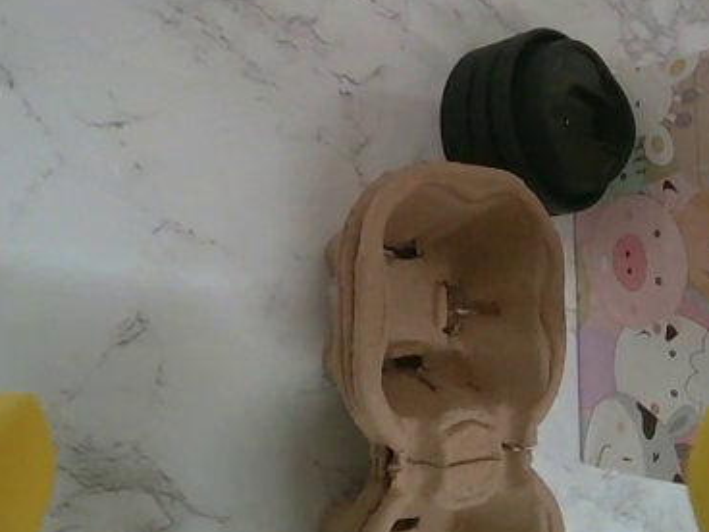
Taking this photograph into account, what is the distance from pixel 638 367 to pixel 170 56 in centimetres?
27.1

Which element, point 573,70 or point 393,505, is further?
point 573,70

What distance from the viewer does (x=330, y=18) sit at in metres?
0.317

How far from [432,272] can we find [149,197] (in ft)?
0.406

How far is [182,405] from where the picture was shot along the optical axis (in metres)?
0.272

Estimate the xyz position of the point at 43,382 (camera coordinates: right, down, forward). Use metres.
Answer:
(-0.099, 0.037, 0.244)

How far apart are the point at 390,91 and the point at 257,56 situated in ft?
0.228

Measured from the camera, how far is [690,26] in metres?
0.507

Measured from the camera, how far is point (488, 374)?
321 millimetres

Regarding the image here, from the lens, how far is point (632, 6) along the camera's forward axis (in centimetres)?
46.3

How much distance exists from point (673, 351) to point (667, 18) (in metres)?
0.245

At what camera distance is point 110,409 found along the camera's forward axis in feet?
0.843

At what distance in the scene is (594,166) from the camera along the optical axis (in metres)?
0.344

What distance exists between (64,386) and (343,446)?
0.385ft

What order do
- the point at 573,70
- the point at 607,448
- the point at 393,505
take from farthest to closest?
the point at 607,448 → the point at 573,70 → the point at 393,505

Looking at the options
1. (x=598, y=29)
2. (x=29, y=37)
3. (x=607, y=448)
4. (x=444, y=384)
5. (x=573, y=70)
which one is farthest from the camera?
(x=598, y=29)

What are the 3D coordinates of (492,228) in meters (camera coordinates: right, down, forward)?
(0.056, -0.016, 0.308)

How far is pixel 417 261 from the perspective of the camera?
0.319 metres

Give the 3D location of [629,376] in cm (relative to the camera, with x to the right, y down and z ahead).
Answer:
(14.0, 5.6, 38.8)

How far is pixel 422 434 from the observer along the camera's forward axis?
10.85 inches

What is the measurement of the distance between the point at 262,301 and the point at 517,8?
0.219 meters

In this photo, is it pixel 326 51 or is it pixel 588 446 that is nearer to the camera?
pixel 326 51

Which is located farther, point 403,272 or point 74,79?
point 403,272
